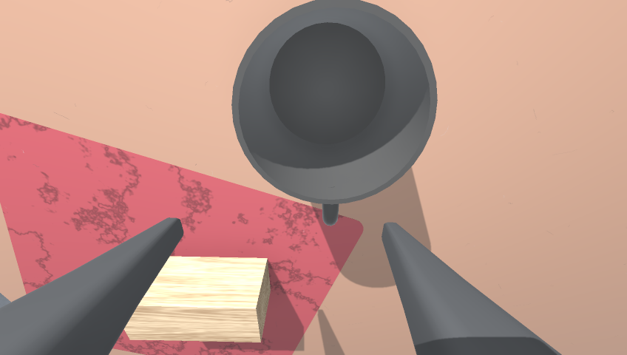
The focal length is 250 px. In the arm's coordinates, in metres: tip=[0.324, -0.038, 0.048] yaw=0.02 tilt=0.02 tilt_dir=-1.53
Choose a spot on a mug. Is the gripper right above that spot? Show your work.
Mug: pixel (334, 102)
Spot straight below the gripper: (297, 145)
Gap right in the picture ≈ 0.028 m
Gap up in the picture ≈ 0.037 m
Picture right, in the arm's axes = (cos(yaw), sin(yaw)) = (cos(0.02), sin(0.02)) = (1.000, 0.020)
Picture up, in the arm's axes = (-sin(yaw), cos(yaw)) = (-0.020, 1.000)
Move = gap right × picture right + gap up × picture up = 0.028 × (1.000, 0.020) + 0.037 × (-0.020, 1.000) = (0.027, 0.038) m
New position = tip + move = (0.324, -0.038) + (0.027, 0.038) = (0.351, 0.000) m
Length of the move = √(0.027² + 0.038²) = 0.047 m
Lined up (within 0.02 m)? 0.047 ≥ 0.02, so no
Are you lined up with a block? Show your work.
Block: pixel (205, 301)
Spot straight below the gripper: (297, 145)
Gap right in the picture ≈ -0.082 m
Gap up in the picture ≈ -0.131 m
Picture right, in the arm's axes = (cos(yaw), sin(yaw)) = (cos(0.02), sin(0.02)) = (1.000, 0.020)
Picture up, in the arm's axes = (-sin(yaw), cos(yaw)) = (-0.020, 1.000)
Move = gap right × picture right + gap up × picture up = -0.082 × (1.000, 0.020) + (-0.131) × (-0.020, 1.000) = (-0.079, -0.133) m
New position = tip + move = (0.324, -0.038) + (-0.079, -0.133) = (0.245, -0.171) m
Length of the move = √((-0.079)² + (-0.133)²) = 0.155 m
Lined up (within 0.02 m)? 0.155 ≥ 0.02, so no
